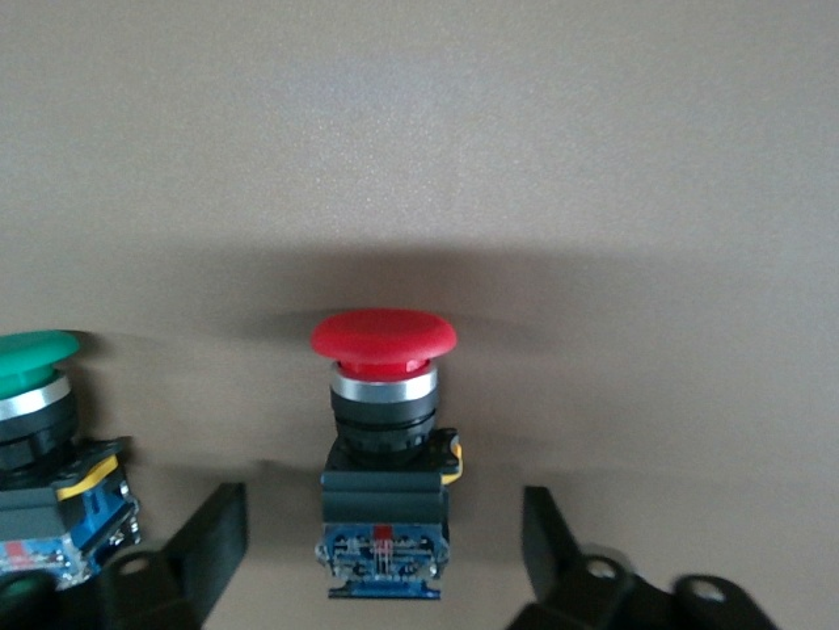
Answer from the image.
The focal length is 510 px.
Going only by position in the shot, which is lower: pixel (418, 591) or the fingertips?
pixel (418, 591)
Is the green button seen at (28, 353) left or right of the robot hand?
left
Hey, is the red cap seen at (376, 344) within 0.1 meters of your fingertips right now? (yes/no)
yes
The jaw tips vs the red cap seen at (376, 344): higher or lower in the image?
lower
